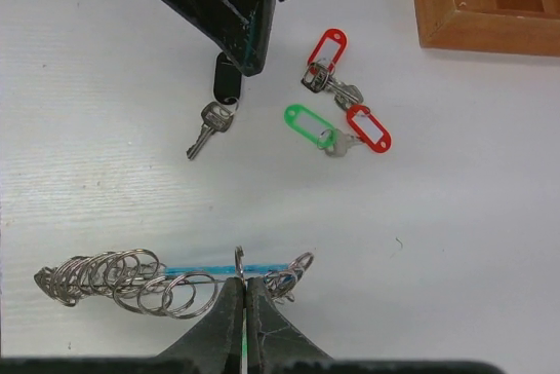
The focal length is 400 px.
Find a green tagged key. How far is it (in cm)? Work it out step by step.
Pixel: (305, 120)
Edge pixels: (286, 108), (334, 142)
Size in pixels = √((334 - 286)² + (142 - 108)²) = 59 px
True size ≈ 4.9 cm
Distance = focal length × true size / size in pixels = 400 × 4.9 / 59 = 33.2 cm
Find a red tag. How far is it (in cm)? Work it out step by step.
Pixel: (364, 122)
Edge pixels: (351, 107), (386, 150)
Size in pixels = √((386 - 351)² + (150 - 107)²) = 55 px
True size ≈ 4.8 cm
Distance = focal length × true size / size in pixels = 400 × 4.8 / 55 = 34.9 cm
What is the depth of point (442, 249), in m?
0.340
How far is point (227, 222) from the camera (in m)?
0.309
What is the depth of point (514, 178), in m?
0.364
